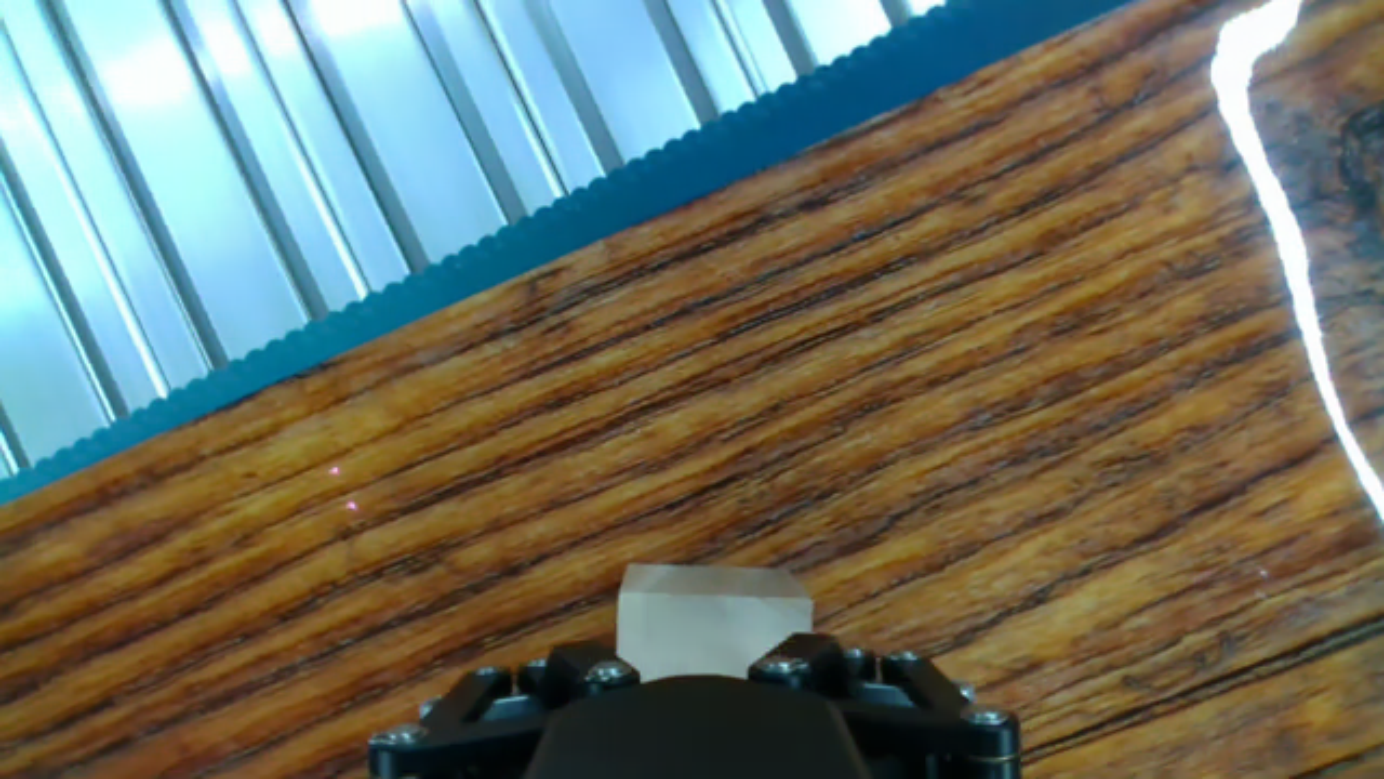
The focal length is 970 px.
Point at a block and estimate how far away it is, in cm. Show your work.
Position in the image: (708, 615)
Edge pixels: (617, 623), (809, 623)
Size in the image = 809 − 617 = 192 px
Physical size ≈ 5.4 cm
Distance = focal length × physical size / size in the image = 970 × 5.4 / 192 = 27.3 cm
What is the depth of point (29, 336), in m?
0.345
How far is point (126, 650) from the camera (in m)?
0.342
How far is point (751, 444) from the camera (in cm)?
35.1
